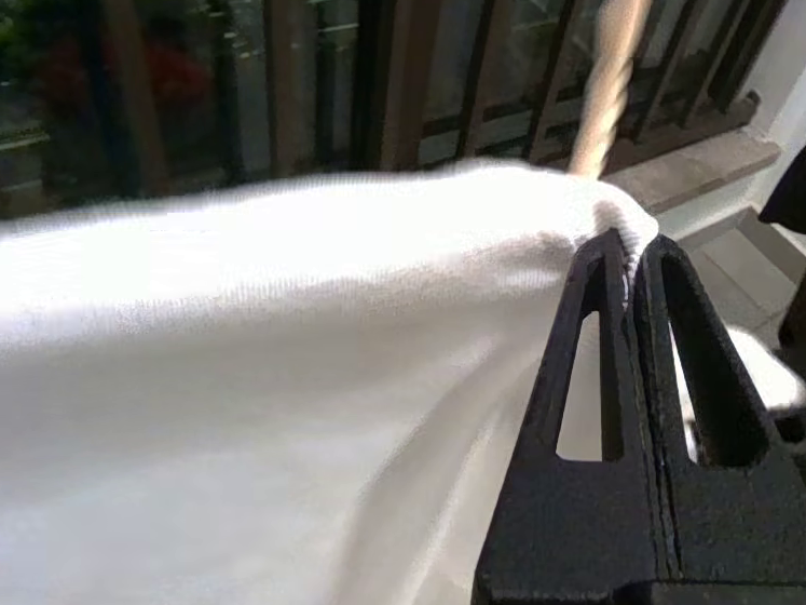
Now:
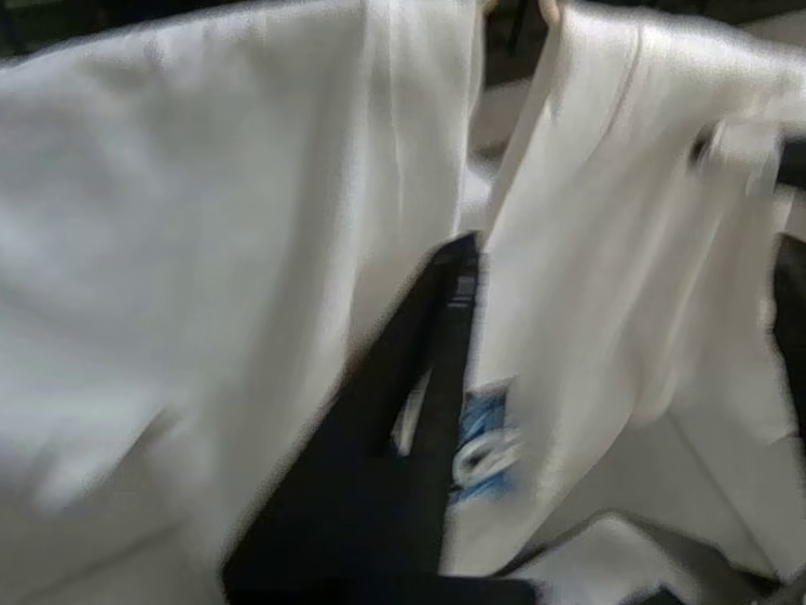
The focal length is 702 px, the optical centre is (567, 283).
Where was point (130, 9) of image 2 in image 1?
[45, 183]
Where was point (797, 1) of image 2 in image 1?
[723, 124]
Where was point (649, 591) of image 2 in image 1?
out of view
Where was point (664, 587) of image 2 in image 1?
out of view
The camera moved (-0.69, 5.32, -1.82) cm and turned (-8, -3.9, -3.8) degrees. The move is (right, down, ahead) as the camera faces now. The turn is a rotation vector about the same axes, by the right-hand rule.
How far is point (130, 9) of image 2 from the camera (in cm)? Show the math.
Match in image 1: (45, 183)
Lens distortion: too large to triangulate
Estimated depth ≈ 68.8 cm
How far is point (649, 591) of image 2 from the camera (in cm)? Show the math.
Match in image 1: out of view, so can't triangulate
Estimated depth ≈ 75.1 cm
